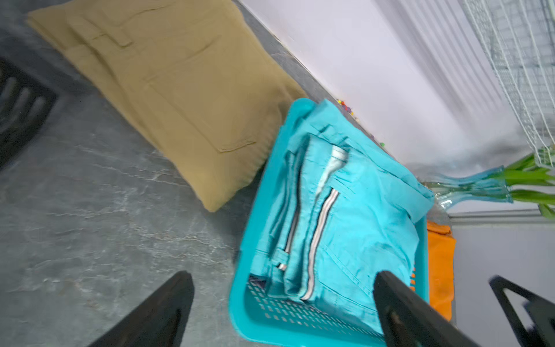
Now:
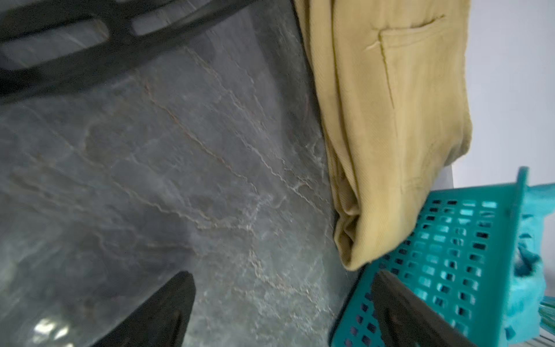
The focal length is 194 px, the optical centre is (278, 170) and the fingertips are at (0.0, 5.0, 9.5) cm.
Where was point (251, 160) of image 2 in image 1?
[109, 174]
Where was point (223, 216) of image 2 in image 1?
[101, 208]
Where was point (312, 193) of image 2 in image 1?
[172, 177]
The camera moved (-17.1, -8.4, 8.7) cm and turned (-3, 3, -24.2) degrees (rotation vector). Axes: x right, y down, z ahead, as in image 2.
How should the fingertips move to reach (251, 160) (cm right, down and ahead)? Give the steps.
Match in image 1: (109, 174)
Lens distortion: small
With the camera's turn undone = (109, 174) rotated by (3, -3, 24.2) degrees = (105, 88)
Disparity in x = 105 - 251 = -146 px
Pixels from centre = 105 - 278 = -173 px
Depth = (focal length * move right - pixels from centre * move ahead) / disparity = (194 * (-17.1) - (-173) * 8.7) / (-146) = (-3317.4 - (-1505.1)) / (-146) = -1812.3 / (-146) = 12.4 cm
Right of the camera = (x - centre x) * depth / focal length = (251 - 278) * 12.4 / 194 = -1.7 cm
Down from the camera = (y - centre y) * depth / focal length = (160 - 170) * 12.4 / 194 = -0.6 cm
Offset = (right, down, depth) - fingertips = (-1.7, -0.6, 12.4) - (0.0, 5.0, 9.5) = (-1.7, -5.6, 2.9) cm
If I closed now, would that point be between the fingertips? no
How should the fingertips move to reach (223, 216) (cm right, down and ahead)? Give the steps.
Match in image 1: (101, 208)
Lens distortion: small
With the camera's turn undone = (101, 208) rotated by (3, -3, 24.2) degrees = (83, 118)
Disparity in x = 83 - 223 = -140 px
Pixels from centre = 83 - 278 = -195 px
Depth = (focal length * move right - pixels from centre * move ahead) / disparity = (194 * (-17.1) - (-195) * 8.7) / (-140) = (-3317.4 - (-1696.5)) / (-140) = -1620.9 / (-140) = 11.6 cm
Right of the camera ≈ -3.3 cm
Down from the camera ≈ 2.6 cm
Offset = (right, down, depth) - fingertips = (-3.3, 2.6, 11.6) - (0.0, 5.0, 9.5) = (-3.3, -2.4, 2.1) cm
If I closed now, would that point be between the fingertips? no
